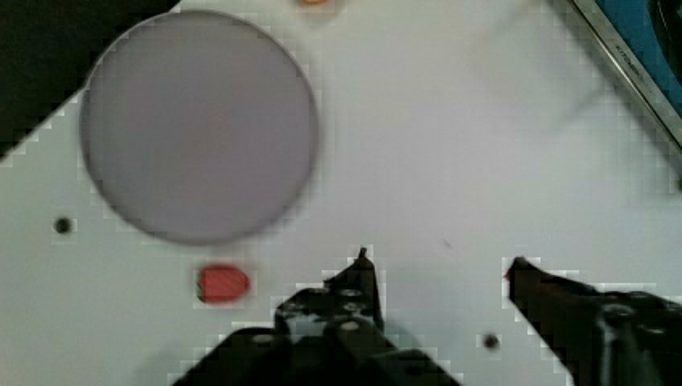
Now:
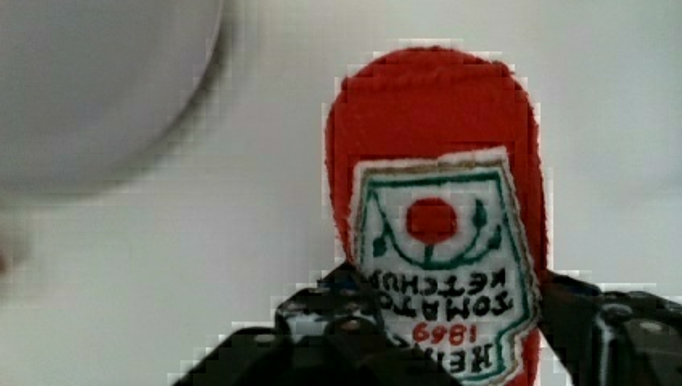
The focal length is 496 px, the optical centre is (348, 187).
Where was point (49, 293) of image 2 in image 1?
[169, 292]
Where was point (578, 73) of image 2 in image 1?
[379, 101]
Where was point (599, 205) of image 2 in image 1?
[406, 160]
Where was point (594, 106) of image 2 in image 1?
[391, 115]
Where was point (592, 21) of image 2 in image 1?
[378, 73]
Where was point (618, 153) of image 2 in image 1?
[408, 133]
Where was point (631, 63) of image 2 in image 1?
[401, 88]
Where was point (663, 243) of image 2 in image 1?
[439, 168]
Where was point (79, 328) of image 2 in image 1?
[190, 302]
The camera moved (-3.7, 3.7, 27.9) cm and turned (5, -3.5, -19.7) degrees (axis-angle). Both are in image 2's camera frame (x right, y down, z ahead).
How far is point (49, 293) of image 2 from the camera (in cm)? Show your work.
Same point in image 1: (169, 292)
Lens distortion: small
Corrected for the turn = (169, 292) rotated by (-5, 3.5, 19.7) degrees = (167, 273)
Shift in x = 167 − 49 = 118 px
Pixels from centre = 167 − 348 = -181 px
Depth = (focal length × move right − pixels from centre × move ahead) ÷ shift = (496 × (-3.7) − (-181) × 27.9) ÷ 118 = (-1835.2 − (-5049.9)) ÷ 118 = 3214.7 ÷ 118 = 27.2 cm
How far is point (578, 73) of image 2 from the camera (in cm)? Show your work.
Same point in image 1: (379, 101)
Lens distortion: small
Corrected for the turn = (379, 101) rotated by (-5, 3.5, 19.7) degrees = (428, 164)
Shift in x = 428 − 578 = -150 px
Pixels from centre = 428 − 348 = 80 px
Depth = (focal length × move right − pixels from centre × move ahead) ÷ shift = (496 × (-3.7) − 80 × 27.9) ÷ (-150) = (-1835.2 − 2232) ÷ (-150) = -4067.2 ÷ (-150) = 27.1 cm
